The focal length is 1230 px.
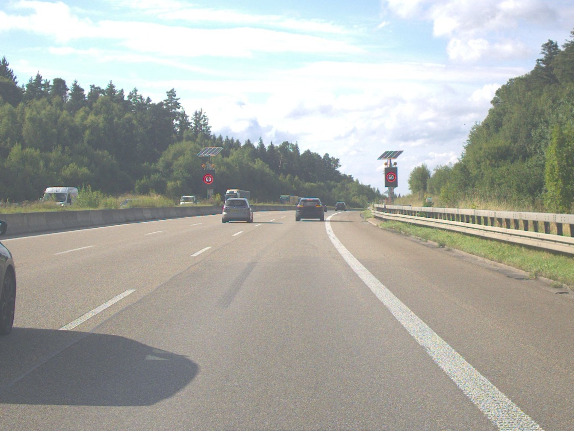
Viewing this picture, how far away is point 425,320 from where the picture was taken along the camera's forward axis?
1525 centimetres

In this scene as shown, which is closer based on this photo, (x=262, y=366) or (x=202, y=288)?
(x=262, y=366)

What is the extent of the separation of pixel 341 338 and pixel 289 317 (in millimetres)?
2194

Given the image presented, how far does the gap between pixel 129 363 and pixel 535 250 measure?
63.6 ft

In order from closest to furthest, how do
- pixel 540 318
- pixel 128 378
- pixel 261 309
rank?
pixel 128 378
pixel 540 318
pixel 261 309

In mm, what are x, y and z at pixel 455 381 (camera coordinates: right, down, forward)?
(1416, 1378, 10307)

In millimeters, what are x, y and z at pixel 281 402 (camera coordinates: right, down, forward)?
(-38, 1380, 9147)

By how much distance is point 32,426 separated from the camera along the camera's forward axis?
26.3 feet

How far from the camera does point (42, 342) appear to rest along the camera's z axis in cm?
1275

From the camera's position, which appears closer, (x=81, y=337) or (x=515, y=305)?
(x=81, y=337)

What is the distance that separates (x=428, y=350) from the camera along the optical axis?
12363 mm

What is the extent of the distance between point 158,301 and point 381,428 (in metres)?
9.97

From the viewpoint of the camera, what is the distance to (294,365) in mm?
11300

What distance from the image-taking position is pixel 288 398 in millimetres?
9395

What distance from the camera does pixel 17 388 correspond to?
386 inches

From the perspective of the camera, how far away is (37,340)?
12894 millimetres

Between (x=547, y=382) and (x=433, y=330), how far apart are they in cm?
407

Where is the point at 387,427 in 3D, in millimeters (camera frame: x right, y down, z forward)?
(663, 1387, 8106)

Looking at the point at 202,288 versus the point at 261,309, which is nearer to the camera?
the point at 261,309

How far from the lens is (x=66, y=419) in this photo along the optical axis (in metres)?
8.42

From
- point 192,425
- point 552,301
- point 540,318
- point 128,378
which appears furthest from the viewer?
point 552,301

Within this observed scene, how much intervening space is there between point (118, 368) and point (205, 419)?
2560mm

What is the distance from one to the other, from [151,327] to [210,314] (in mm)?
1917
